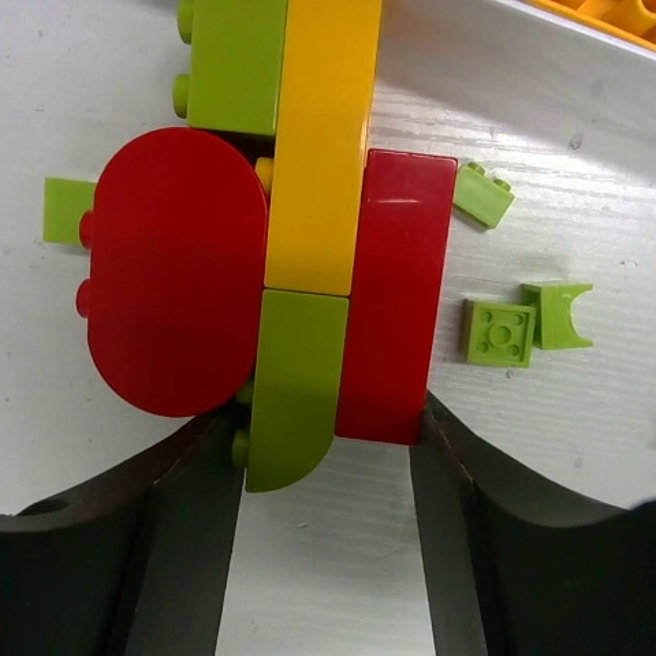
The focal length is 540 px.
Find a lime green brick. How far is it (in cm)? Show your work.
Position in the image: (66, 197)
Edges: (63, 242), (70, 181)
Apparent size = √((70 - 63)² + (242 - 181)²) = 61 px
Physical size ≈ 1.5 cm
Distance = focal length · physical size / apparent size = 540 · 1.5 / 61 = 13.3 cm
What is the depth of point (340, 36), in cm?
10.8
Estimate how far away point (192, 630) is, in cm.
9.1
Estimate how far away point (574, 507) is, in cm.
6.8
